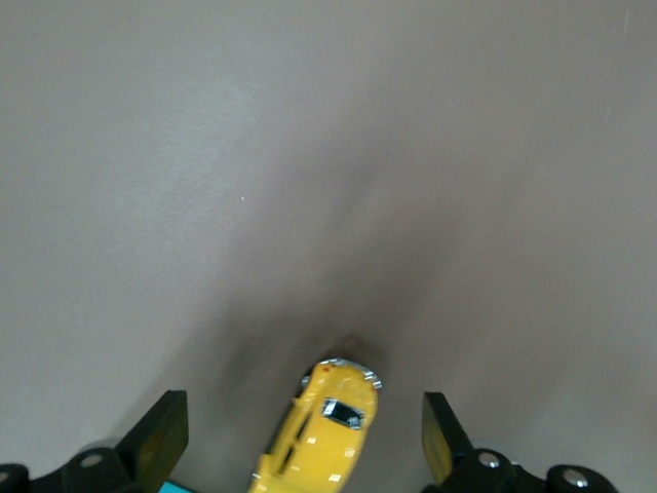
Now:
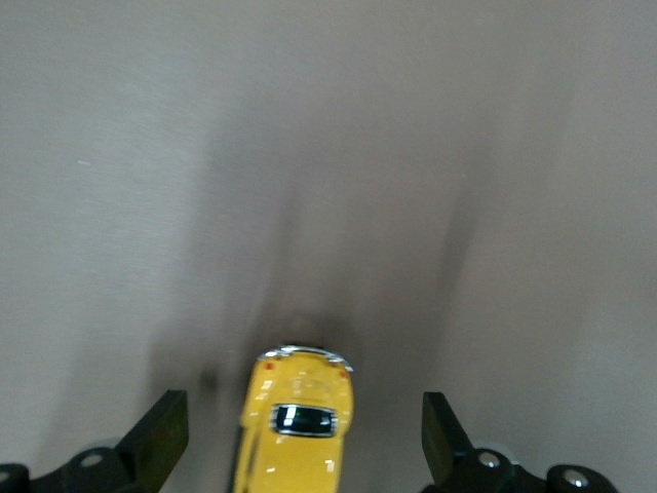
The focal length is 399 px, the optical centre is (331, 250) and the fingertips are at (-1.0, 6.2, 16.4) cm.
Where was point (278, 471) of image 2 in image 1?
[317, 444]
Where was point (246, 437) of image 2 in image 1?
[299, 413]
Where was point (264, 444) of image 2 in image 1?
[312, 422]
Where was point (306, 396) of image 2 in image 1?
[346, 397]
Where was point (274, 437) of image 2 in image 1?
[320, 418]
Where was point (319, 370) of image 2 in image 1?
[358, 380]
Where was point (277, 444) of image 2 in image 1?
[320, 424]
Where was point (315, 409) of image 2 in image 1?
[350, 408]
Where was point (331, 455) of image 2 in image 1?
[355, 443]
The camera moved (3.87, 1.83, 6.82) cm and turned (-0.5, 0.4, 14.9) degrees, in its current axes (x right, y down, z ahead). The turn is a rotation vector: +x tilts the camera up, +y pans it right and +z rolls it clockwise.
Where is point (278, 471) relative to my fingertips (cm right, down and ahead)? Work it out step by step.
In image 1: (317, 444)
Lens distortion: small
Corrected for the turn = (317, 444) rotated by (0.5, -0.4, -14.9) degrees = (364, 437)
Parallax in x = 364 - 278 = 86 px
Pixels from centre = 364 - 331 = 33 px
Depth = (focal length * move right - pixels from centre * move ahead) / parallax = (399 * 3.87 - 33 * 6.82) / 86 = (1544.13 - 225.06) / 86 = 1319.07 / 86 = 15.3 cm
Right of the camera = (x - centre x) * depth / focal length = (278 - 331) * 15.3 / 399 = -2.0 cm
Down from the camera = (y - centre y) * depth / focal length = (471 - 250) * 15.3 / 399 = 8.5 cm
From the fingertips = (right, down, depth) - fingertips = (-2.0, 8.5, 15.3) - (-1.0, 6.2, 16.4) = (-1.0, 2.3, -1.1) cm
If I closed now, would that point be between the fingertips? no
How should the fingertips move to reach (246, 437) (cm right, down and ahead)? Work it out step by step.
In image 1: (299, 413)
Lens distortion: small
Corrected for the turn = (299, 413) rotated by (0.5, -0.4, -14.9) degrees = (339, 412)
Parallax in x = 339 - 246 = 93 px
Pixels from centre = 339 - 331 = 8 px
Depth = (focal length * move right - pixels from centre * move ahead) / parallax = (399 * 3.87 - 8 * 6.82) / 93 = (1544.13 - 54.56) / 93 = 1489.57 / 93 = 16.0 cm
Right of the camera = (x - centre x) * depth / focal length = (246 - 331) * 16.0 / 399 = -3.4 cm
Down from the camera = (y - centre y) * depth / focal length = (437 - 250) * 16.0 / 399 = 7.5 cm
From the fingertips = (right, down, depth) - fingertips = (-3.4, 7.5, 16.0) - (-1.0, 6.2, 16.4) = (-2.4, 1.3, -0.4) cm
If I closed now, would that point be between the fingertips? maybe
